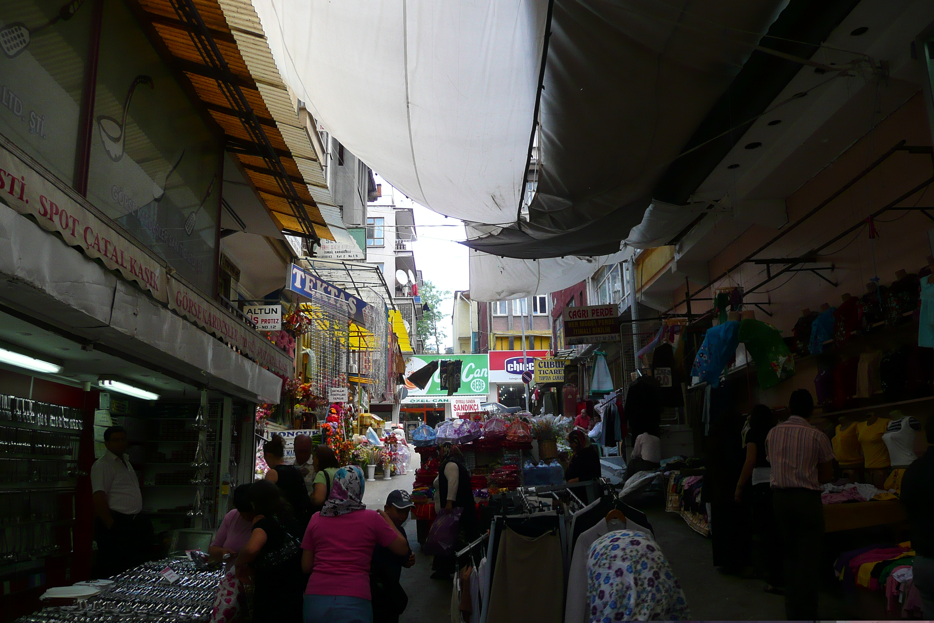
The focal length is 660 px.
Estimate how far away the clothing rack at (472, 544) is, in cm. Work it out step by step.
Edges: (456, 556), (489, 533)
True span ≈ 30.6 cm
Span in the image = sqrt((489 - 456)^2 + (556 - 533)^2) = 40 px
Depth = focal length * true span / span in the image = 660 * 30.6 / 40 = 504.9 cm
